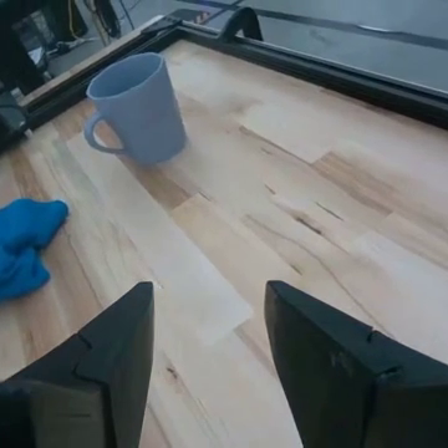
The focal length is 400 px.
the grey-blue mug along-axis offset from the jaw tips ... 33 centimeters
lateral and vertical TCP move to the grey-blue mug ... 4 centimeters left; 4 centimeters up
